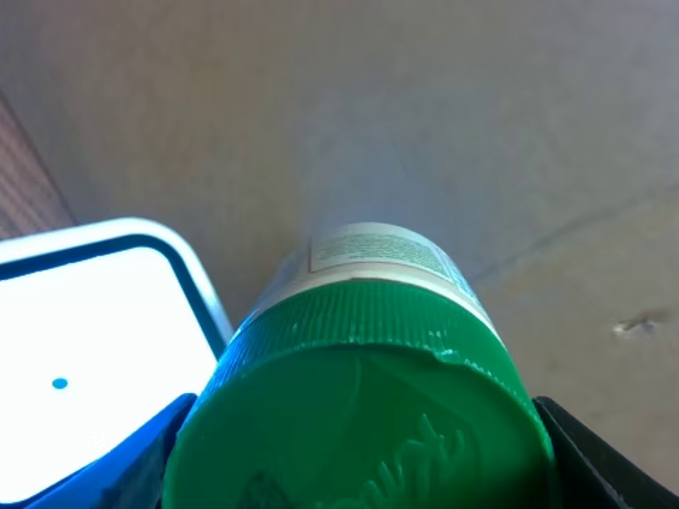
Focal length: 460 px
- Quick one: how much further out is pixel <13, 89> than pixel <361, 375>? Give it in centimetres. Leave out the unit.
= 21.0
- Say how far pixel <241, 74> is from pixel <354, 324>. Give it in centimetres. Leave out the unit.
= 18.4
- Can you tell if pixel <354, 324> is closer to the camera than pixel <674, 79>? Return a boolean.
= true
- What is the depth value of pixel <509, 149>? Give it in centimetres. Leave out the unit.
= 17.6
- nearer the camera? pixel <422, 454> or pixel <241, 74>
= pixel <422, 454>
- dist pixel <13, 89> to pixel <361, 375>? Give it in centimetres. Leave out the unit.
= 30.2
